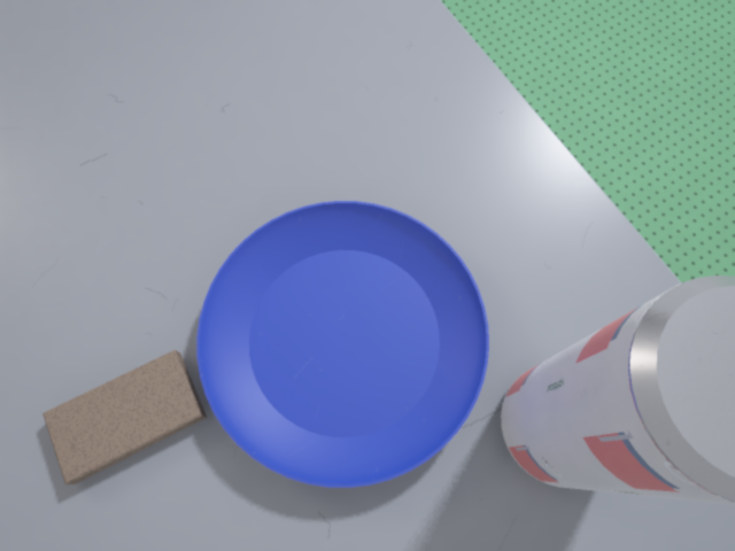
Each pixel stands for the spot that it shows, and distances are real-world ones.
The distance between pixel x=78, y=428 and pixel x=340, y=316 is 12.3 centimeters.
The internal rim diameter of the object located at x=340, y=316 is 12.8 centimeters.
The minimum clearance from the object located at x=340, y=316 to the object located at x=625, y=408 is 1.3 centimeters.
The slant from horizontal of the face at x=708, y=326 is 0 deg.
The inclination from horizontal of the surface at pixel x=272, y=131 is 0 deg.
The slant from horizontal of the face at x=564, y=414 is 90 deg.
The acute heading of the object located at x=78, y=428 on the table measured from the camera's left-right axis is 27 deg.
